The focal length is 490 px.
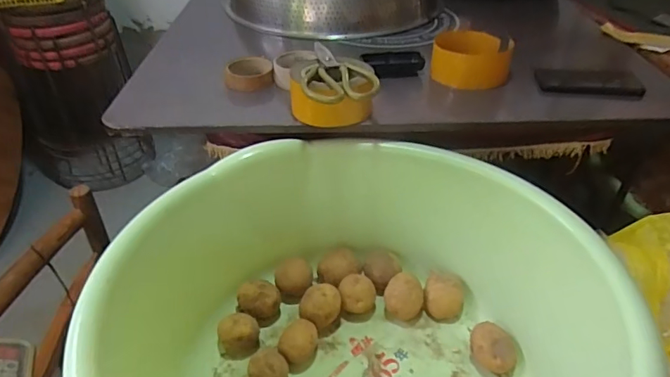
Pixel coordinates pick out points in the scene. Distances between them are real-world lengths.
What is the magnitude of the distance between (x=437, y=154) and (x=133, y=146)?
1.32 m

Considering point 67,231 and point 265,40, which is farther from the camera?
point 265,40

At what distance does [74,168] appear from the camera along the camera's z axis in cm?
163.7

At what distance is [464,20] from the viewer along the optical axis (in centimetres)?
138.0

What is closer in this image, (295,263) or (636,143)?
(295,263)

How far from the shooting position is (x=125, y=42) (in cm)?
163.2

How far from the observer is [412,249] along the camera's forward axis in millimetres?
813

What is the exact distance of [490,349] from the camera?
65.9cm

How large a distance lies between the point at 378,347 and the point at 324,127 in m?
0.33

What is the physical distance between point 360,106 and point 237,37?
1.721ft

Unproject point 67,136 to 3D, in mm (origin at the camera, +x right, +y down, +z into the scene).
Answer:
(-831, -163, 1523)

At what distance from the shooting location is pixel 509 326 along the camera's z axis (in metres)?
0.69

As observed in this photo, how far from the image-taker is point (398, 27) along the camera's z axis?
3.631 feet

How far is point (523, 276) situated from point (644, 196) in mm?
770

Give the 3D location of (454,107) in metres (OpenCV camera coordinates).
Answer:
(0.222, -0.150, 0.910)

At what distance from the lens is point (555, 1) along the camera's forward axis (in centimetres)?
126.4

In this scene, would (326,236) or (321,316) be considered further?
(326,236)

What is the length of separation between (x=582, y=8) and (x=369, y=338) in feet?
3.34

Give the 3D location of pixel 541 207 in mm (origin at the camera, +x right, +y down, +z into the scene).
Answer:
(266, 25, 629)

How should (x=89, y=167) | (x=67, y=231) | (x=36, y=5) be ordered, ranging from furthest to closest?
(x=89, y=167), (x=36, y=5), (x=67, y=231)

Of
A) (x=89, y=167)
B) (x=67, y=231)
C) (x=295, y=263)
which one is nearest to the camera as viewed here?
(x=295, y=263)

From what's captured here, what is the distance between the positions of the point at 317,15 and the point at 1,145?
1021 millimetres

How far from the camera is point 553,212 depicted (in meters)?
0.62
